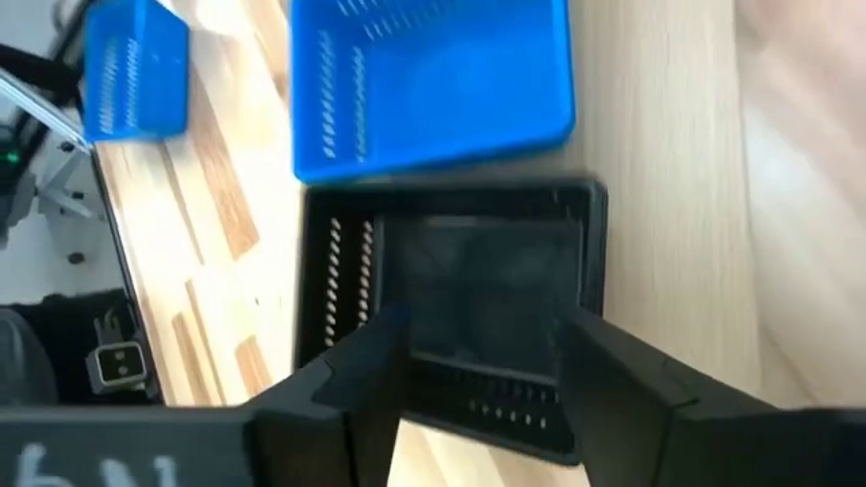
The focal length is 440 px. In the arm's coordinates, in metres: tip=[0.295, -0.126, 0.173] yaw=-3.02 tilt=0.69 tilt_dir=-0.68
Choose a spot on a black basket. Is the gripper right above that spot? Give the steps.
Black basket: at (460, 318)
Spot straight below the gripper: (602, 307)
Error right in the picture ~ -0.073 m
Error up in the picture ~ -0.006 m
Picture right, in the arm's axes = (cos(yaw), sin(yaw)) = (cos(-3.02), sin(-3.02)) = (-0.993, -0.121)
Picture up, in the arm's axes = (-sin(yaw), cos(yaw)) = (0.121, -0.993)
Move = error right * picture right + error up * picture up = -0.073 * (-0.993, -0.121) + (-0.006) * (0.121, -0.993) = (0.072, 0.015) m
Goal = tip + move = (0.295, -0.126) + (0.072, 0.015) = (0.367, -0.111) m
Distance to move = sqrt(0.072**2 + 0.015**2) = 0.074 m
Lined up (within 0.02 m)? 0.074 >= 0.02, so no
